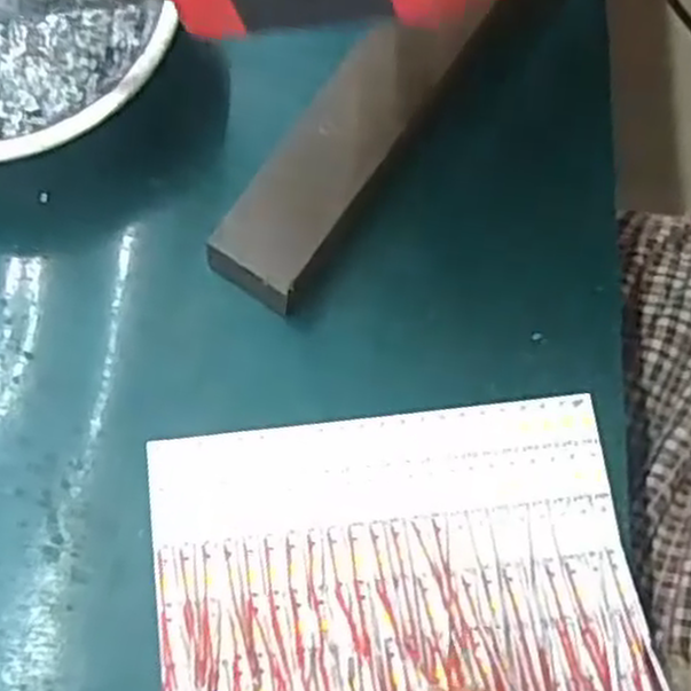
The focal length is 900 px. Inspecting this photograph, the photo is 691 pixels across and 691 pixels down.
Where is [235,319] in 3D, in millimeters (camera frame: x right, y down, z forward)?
(-37, -9, 298)

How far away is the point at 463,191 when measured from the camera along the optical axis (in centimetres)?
31.8

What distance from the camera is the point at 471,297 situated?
0.308m

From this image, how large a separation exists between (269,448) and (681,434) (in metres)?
0.181

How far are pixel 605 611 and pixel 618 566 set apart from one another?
0.56 inches

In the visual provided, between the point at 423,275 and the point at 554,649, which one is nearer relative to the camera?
the point at 554,649

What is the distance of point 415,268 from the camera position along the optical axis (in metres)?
0.310

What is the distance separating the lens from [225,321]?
0.297m

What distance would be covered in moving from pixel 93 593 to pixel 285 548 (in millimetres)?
60

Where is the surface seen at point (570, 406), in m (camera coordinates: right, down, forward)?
(0.072, 0.020, 0.293)

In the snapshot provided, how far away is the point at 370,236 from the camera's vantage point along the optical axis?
313 mm

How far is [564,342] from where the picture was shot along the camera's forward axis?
30.1 cm

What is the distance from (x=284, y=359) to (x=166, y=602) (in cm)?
8.5

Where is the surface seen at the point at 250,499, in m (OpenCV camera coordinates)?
(-0.030, 0.048, 0.280)

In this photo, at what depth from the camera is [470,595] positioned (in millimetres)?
274

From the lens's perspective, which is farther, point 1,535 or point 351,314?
point 351,314

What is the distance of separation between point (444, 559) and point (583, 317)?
0.306 feet

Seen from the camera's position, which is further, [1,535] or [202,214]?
[202,214]

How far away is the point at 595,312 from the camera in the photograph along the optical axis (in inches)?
11.95

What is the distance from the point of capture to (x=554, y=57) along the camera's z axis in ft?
1.041

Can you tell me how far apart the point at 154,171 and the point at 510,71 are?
0.423 ft
